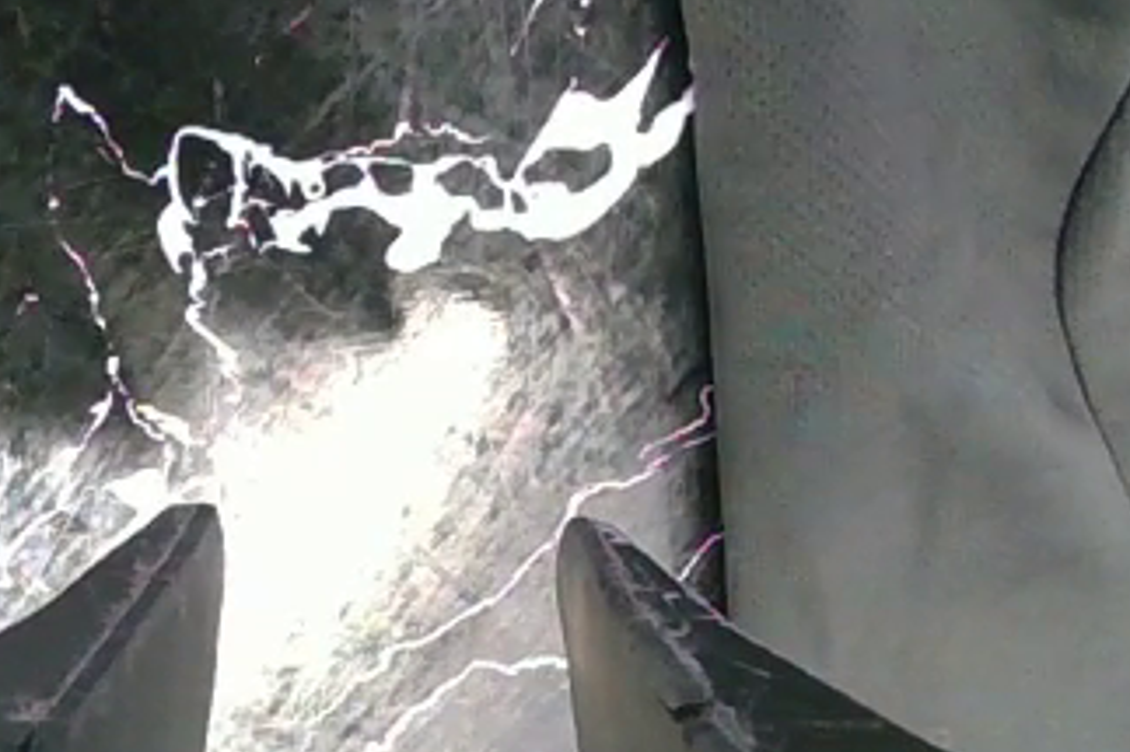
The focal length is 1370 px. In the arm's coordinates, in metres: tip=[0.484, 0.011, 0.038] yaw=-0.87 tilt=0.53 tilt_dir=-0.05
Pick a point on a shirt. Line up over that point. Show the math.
Shirt: pixel (1037, 43)
Where the gripper would land: (318, 437)
Error right in the image ≈ 0.101 m
Error up in the image ≈ 0.042 m
Image right, in the arm's axes = (cos(yaw), sin(yaw)) = (cos(-0.87), sin(-0.87)) = (0.645, -0.764)
Image up, in the arm's axes = (-sin(yaw), cos(yaw)) = (0.764, 0.645)
Move = error right × image right + error up × image up = 0.101 × (0.645, -0.764) + 0.042 × (0.764, 0.645) = (0.097, -0.050) m
Goal = tip + move = (0.484, 0.011) + (0.097, -0.050) = (0.581, -0.039) m
Distance to move = √(0.097² + (-0.050)²) = 0.109 m
Lined up to begin with (within 0.02 m)? 0.109 ≥ 0.02, so no
